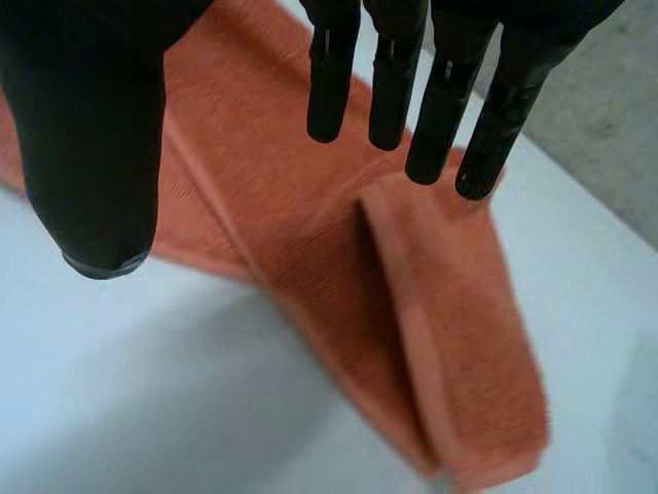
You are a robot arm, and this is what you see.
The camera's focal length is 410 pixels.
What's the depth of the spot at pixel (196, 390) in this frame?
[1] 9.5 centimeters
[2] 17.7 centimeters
2
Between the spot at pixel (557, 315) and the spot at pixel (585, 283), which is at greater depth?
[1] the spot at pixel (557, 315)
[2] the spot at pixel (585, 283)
2
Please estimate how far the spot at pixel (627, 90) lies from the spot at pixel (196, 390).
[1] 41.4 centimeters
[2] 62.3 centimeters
2
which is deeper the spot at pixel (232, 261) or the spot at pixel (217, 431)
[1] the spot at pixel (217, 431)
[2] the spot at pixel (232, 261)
2
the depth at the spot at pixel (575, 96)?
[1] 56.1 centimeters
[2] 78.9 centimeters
1
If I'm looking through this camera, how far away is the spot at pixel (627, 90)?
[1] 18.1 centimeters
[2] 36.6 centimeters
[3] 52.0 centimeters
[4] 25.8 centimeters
3
